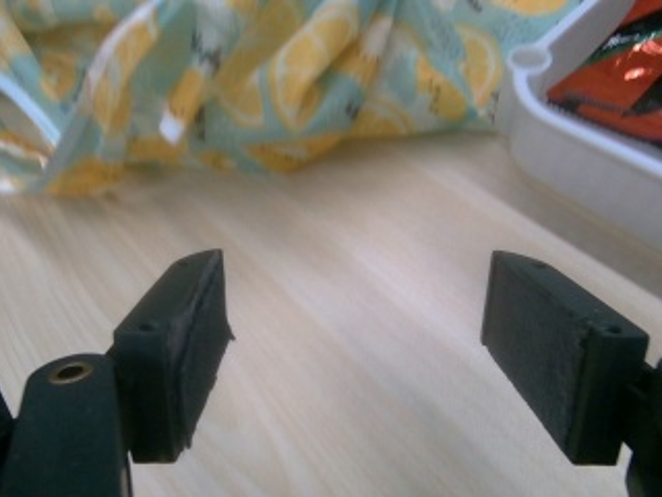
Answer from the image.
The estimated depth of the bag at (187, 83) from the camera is 0.16 m.
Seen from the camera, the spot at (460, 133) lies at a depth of 0.21 m.
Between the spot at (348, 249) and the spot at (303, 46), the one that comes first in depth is the spot at (303, 46).
